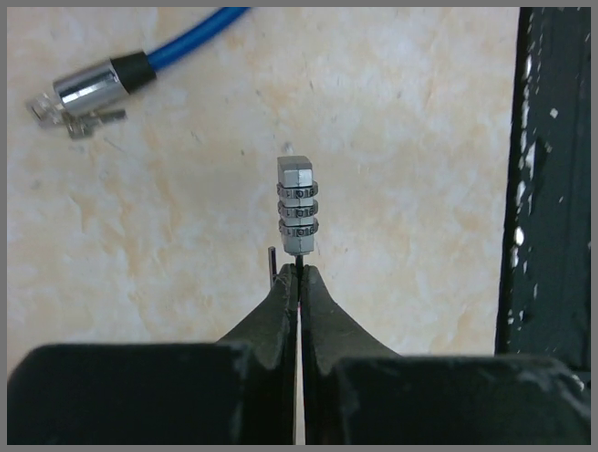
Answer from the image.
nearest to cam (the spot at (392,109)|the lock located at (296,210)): the lock located at (296,210)
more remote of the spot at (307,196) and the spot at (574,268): the spot at (574,268)
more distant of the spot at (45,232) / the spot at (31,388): the spot at (45,232)
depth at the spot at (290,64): 27.9 cm
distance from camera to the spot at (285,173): 12.7 cm
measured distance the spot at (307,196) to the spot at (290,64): 18.3 cm
